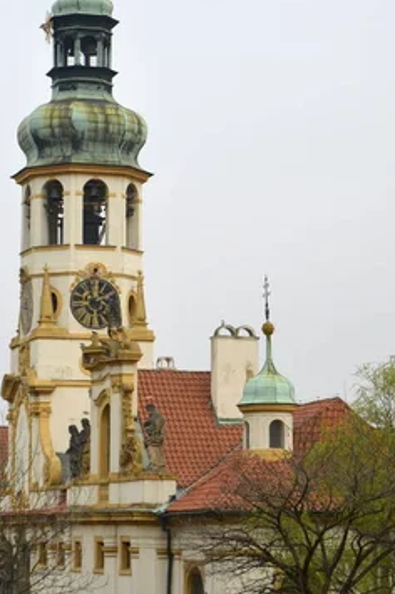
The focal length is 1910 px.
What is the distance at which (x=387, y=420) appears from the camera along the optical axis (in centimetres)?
5059

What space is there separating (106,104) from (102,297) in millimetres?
7965

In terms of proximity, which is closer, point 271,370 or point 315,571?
point 315,571

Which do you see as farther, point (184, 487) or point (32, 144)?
point (32, 144)

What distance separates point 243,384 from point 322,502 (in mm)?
17986

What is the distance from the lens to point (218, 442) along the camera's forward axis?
6467cm

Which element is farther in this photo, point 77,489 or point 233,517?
point 77,489

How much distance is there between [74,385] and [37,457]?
3.83 metres

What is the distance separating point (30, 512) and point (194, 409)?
24.6 feet

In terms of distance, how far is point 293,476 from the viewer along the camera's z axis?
160ft

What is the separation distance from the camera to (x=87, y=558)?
66.5 metres

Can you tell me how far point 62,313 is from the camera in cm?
7785

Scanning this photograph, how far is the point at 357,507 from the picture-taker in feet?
143

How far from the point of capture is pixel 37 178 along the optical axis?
78.4 metres

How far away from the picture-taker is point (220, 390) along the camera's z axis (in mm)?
66543

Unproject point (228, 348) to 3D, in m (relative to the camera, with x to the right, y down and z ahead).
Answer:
(1.09, 1.83, 67.36)

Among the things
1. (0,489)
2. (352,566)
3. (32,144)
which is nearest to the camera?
(352,566)

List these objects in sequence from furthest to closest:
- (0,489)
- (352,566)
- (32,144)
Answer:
(32,144)
(0,489)
(352,566)

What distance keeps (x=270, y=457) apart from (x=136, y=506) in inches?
215

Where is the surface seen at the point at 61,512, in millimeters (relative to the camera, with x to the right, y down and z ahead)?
(-4801, 7599, 67072)

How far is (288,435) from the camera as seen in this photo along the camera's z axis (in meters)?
59.7

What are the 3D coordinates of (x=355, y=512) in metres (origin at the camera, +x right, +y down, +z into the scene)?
(3.59, 4.90, 43.38)

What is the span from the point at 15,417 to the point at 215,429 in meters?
15.6
